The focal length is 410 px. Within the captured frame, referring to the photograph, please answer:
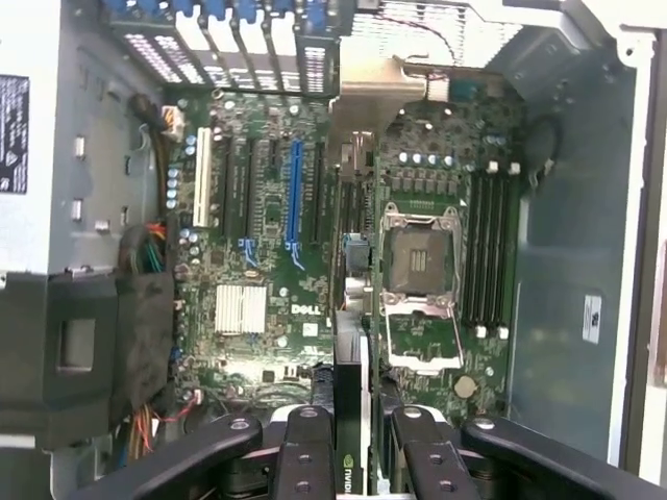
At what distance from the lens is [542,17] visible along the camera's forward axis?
240mm

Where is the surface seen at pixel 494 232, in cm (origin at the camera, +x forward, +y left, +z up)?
(37.7, -14.9, 2.0)

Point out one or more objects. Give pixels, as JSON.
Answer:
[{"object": "gpu", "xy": [348, 469]}]

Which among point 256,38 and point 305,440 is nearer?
point 305,440

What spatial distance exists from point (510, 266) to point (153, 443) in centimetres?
34.5

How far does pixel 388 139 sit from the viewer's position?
373 mm

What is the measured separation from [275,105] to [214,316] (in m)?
0.20

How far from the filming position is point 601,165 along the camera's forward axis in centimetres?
26.3

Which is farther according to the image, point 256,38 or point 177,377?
point 177,377

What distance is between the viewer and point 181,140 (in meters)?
0.37

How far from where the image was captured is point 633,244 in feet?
0.76

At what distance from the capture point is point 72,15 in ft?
0.76

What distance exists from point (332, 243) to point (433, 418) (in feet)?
0.91

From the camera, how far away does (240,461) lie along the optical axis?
0.09 m

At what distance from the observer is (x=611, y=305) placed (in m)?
0.24

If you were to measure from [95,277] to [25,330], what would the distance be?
0.05 metres

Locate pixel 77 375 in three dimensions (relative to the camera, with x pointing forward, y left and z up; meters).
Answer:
(0.239, 0.150, -0.071)

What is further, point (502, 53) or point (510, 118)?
point (510, 118)
